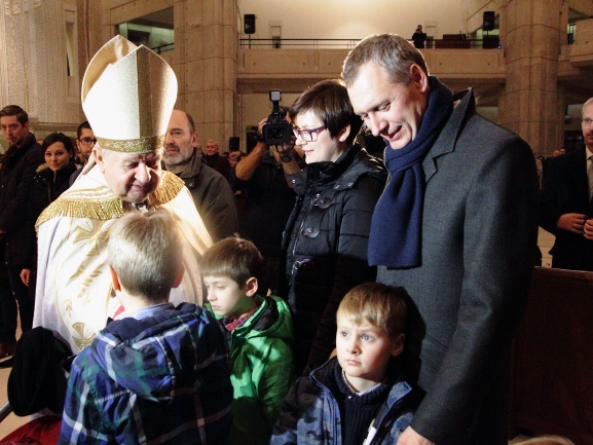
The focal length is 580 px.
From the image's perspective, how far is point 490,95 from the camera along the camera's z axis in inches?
753

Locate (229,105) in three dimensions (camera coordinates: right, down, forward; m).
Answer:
(-1.86, -3.25, 16.11)

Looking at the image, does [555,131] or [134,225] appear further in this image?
[555,131]

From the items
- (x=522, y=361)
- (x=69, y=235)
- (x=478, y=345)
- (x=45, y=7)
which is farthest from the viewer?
(x=45, y=7)

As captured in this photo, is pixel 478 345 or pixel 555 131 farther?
pixel 555 131

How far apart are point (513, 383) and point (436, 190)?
6.71 ft

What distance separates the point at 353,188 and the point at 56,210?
37.3 inches

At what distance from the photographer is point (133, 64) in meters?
1.79

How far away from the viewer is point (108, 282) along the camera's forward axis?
70.8 inches

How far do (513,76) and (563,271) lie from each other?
50.5 feet

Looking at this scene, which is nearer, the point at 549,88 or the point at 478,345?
the point at 478,345

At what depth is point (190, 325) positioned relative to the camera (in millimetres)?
1438

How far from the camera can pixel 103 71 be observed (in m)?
1.90

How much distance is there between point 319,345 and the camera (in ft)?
5.68

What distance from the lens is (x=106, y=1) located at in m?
17.9

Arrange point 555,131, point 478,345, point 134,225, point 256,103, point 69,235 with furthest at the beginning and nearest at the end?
point 256,103 > point 555,131 > point 69,235 > point 134,225 > point 478,345

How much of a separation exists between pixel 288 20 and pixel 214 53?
15.2 feet

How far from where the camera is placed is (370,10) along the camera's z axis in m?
19.9

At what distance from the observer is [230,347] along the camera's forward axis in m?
1.84

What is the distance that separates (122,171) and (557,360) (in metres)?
2.25

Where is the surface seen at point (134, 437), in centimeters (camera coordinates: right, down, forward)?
(-39, 51, 138)

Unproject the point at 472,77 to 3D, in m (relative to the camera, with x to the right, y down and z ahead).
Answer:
(5.11, -4.22, 16.99)

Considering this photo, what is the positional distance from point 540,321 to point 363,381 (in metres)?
1.68
